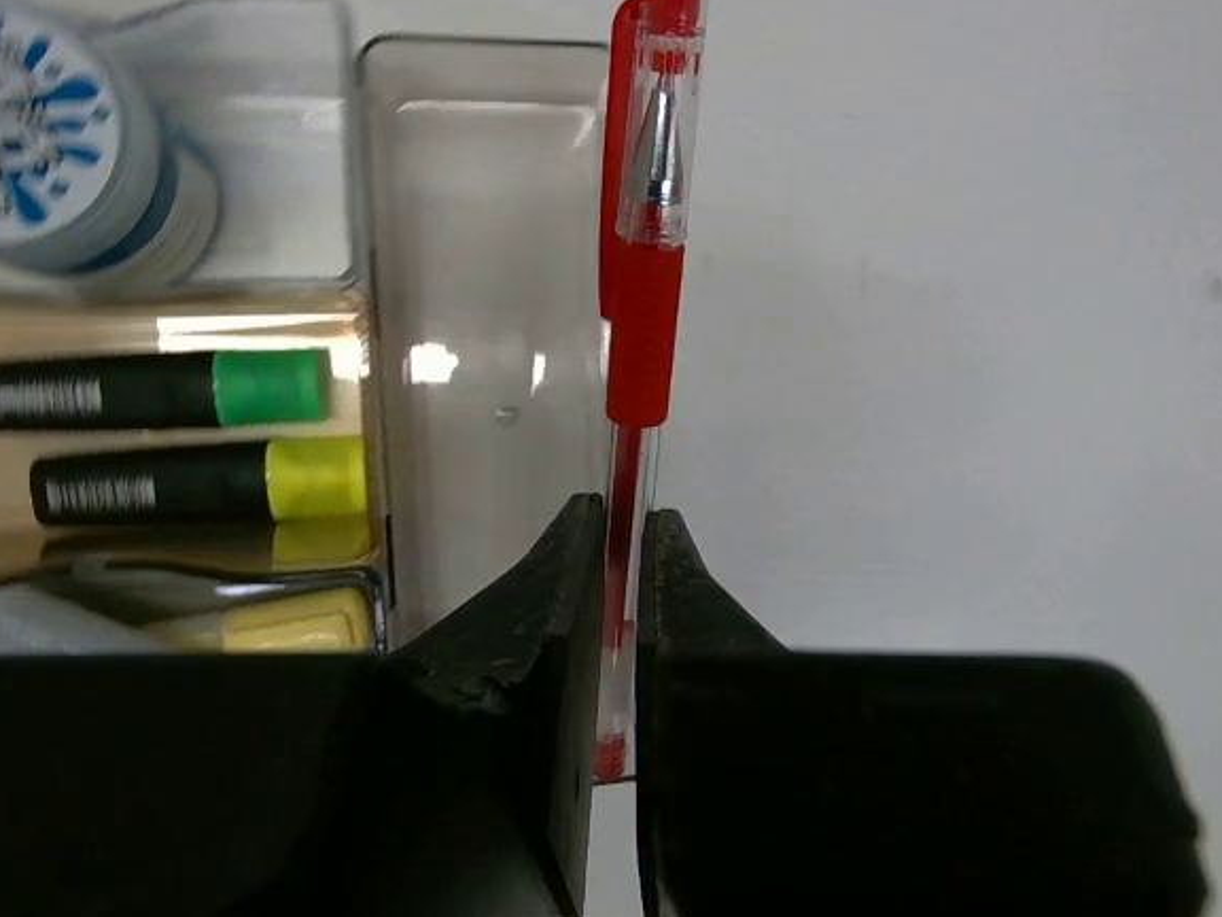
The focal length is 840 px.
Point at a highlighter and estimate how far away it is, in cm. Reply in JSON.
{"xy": [264, 480], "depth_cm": 27.6}
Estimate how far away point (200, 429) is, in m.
0.28
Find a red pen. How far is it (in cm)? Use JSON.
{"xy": [660, 24], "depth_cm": 11.0}
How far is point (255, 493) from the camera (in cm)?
27.6
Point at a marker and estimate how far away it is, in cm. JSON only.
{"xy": [198, 387], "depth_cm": 26.9}
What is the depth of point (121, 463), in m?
0.27
